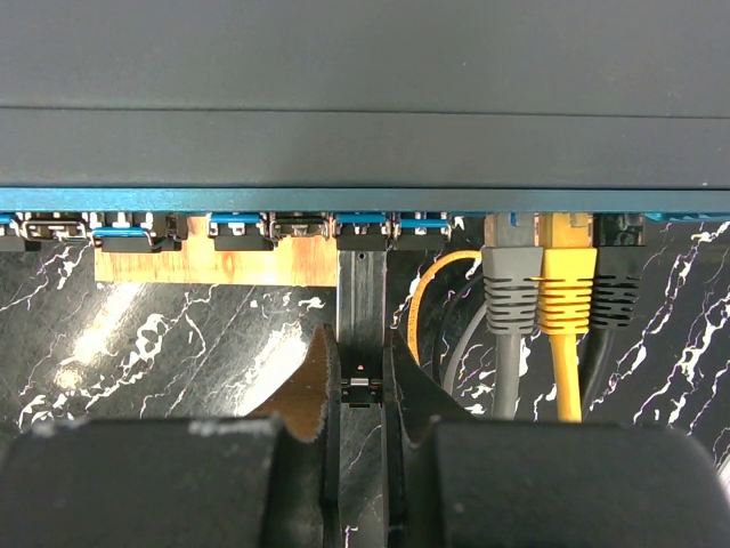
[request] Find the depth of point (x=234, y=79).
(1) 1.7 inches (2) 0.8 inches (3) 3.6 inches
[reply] 3
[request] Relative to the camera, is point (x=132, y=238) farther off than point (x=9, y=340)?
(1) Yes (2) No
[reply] 2
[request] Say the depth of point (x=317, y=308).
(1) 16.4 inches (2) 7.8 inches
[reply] 1
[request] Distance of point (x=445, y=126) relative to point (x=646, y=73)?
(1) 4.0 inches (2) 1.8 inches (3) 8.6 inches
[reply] 2
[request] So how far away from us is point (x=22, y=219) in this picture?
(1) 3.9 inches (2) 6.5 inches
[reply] 1
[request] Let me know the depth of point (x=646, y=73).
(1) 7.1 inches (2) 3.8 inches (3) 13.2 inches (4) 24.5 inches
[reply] 2
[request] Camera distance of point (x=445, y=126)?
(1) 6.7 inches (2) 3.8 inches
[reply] 2
